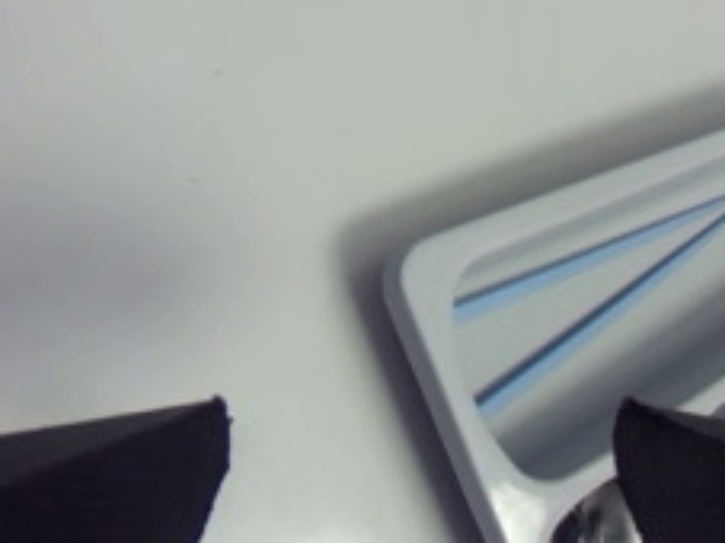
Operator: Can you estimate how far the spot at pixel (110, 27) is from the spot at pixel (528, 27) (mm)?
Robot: 169 millimetres
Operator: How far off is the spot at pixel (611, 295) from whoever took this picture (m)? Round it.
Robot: 0.27 metres
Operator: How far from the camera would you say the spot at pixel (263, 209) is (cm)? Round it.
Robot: 22 centimetres
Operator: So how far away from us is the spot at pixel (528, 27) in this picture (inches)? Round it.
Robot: 11 inches
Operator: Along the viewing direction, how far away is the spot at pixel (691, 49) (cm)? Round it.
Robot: 33 centimetres
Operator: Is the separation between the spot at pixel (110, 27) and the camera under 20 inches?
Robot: Yes
